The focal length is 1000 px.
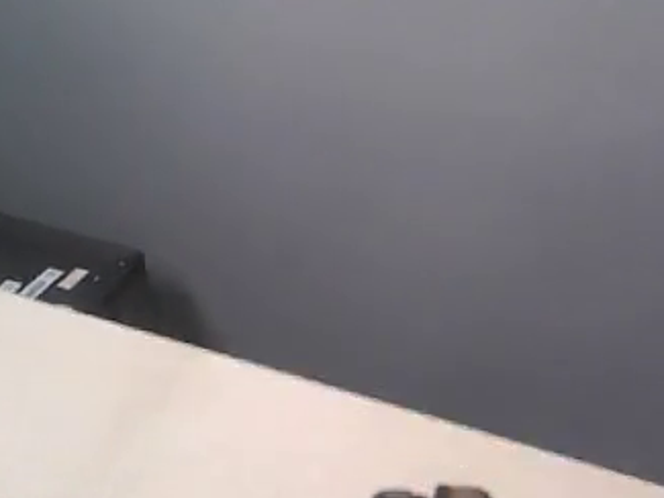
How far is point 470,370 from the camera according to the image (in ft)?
3.275

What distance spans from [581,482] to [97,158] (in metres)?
0.680

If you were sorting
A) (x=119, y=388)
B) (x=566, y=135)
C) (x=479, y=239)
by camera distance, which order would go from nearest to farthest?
(x=119, y=388), (x=566, y=135), (x=479, y=239)

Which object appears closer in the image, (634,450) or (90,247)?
(634,450)

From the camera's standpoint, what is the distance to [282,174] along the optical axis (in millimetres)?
981

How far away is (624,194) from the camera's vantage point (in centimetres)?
82.9

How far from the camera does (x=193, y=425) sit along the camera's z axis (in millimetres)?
618

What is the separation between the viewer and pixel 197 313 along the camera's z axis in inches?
45.09

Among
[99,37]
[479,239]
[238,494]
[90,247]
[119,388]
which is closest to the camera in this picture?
[238,494]

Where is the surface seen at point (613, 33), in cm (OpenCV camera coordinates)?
(21.7, -16.6, 76.6)

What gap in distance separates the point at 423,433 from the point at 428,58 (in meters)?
0.360

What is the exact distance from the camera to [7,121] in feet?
3.685

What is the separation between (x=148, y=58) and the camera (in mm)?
983

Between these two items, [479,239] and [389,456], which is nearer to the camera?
[389,456]

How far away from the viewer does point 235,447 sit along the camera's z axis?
0.601 meters

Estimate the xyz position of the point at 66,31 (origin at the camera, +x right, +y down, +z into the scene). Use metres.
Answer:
(-0.252, -0.208, 1.014)

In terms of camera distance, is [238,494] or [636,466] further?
[636,466]

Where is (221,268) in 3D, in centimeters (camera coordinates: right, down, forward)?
(-11.6, 2.1, 108.9)

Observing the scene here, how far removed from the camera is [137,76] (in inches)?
39.45

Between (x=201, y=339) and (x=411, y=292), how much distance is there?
11.78 inches

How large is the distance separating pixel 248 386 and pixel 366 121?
0.338m

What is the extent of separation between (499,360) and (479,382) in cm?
4.1

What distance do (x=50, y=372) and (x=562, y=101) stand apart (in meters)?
0.443
